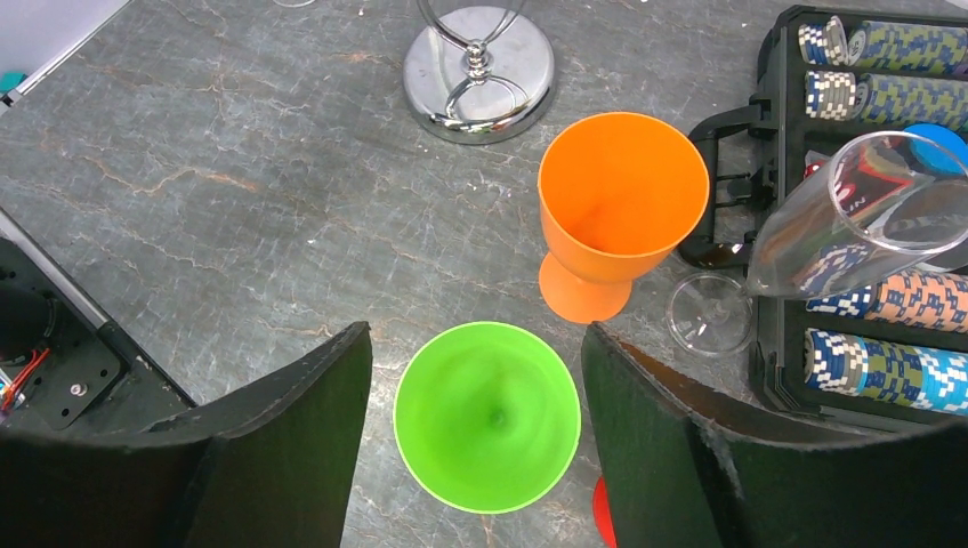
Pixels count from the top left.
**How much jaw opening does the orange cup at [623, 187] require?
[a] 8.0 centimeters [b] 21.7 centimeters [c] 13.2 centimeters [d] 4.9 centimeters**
a

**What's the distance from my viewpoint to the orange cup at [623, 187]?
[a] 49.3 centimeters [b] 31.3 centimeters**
b

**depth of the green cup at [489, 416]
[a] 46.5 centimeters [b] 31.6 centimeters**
b

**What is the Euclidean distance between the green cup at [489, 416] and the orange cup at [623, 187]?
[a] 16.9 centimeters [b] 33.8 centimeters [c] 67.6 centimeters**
a

